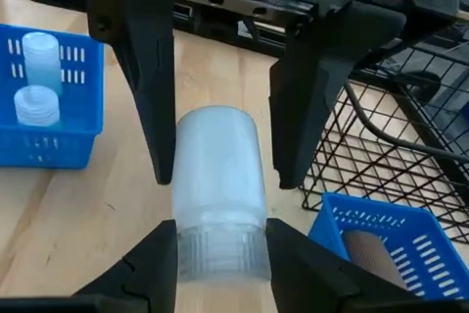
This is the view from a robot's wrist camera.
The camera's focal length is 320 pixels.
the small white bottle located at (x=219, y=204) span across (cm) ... 3.1
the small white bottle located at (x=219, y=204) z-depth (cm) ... 9.9
